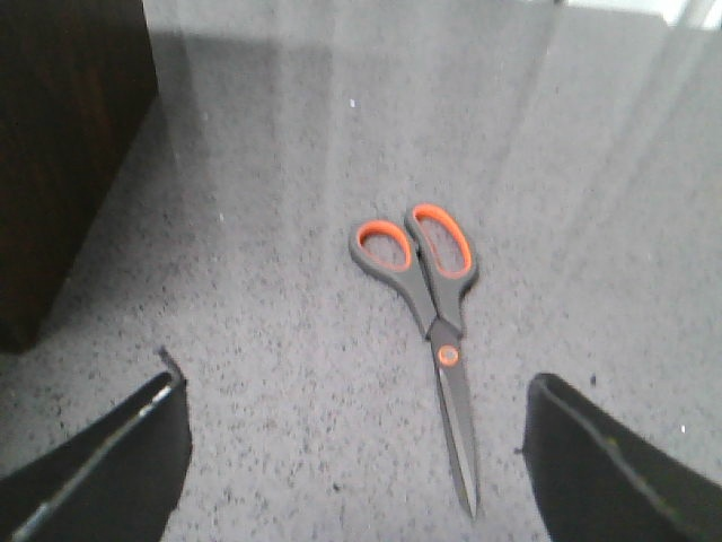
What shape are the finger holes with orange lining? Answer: Rounded oval loops
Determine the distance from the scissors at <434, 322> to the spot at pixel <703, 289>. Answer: About 18.4 centimeters, straight-line.
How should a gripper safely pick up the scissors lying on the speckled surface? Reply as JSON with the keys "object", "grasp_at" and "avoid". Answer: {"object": "scissors", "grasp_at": "the closed handles, near the pivot", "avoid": "the sharp blades and pointed tip"}
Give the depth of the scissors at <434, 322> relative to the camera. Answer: Its depth is about 31.4 centimeters.
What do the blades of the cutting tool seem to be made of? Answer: Metal, probably steel
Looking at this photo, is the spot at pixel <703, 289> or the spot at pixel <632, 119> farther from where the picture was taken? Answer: The spot at pixel <632, 119> sits farther back.
